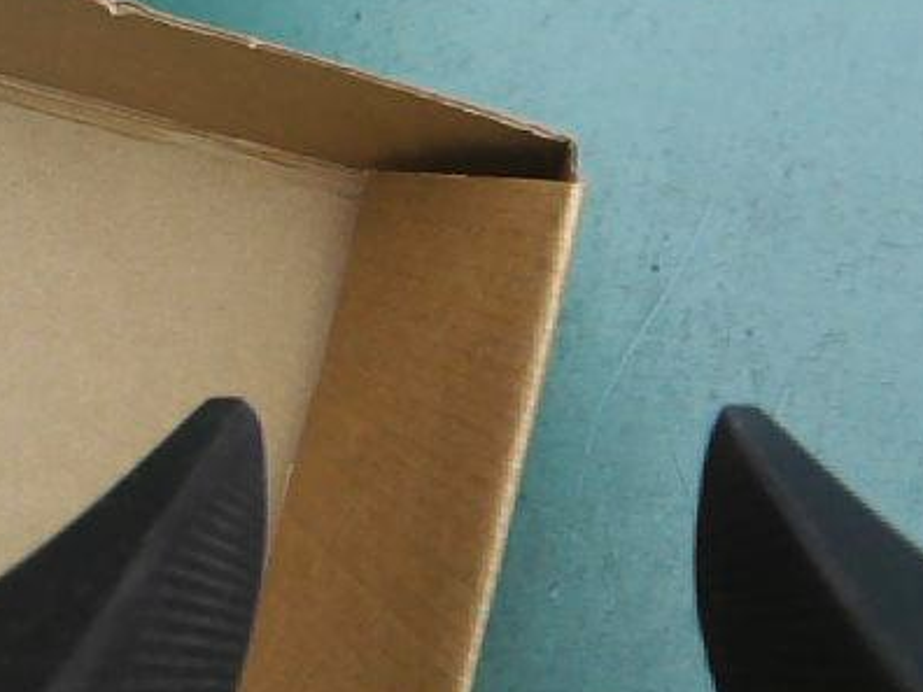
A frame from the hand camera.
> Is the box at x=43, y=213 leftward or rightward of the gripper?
left
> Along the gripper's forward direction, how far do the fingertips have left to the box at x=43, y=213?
7.7 inches
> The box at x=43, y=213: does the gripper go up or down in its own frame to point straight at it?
down
